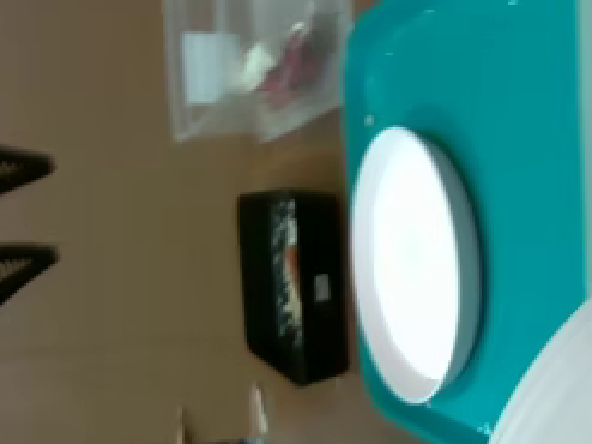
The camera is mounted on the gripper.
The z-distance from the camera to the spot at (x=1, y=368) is 100.8 centimetres.
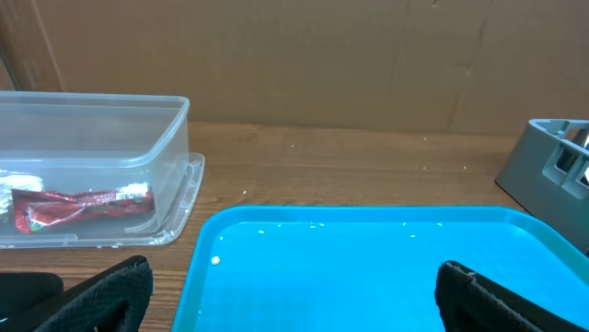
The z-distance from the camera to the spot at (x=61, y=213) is 31.1 centimetres.
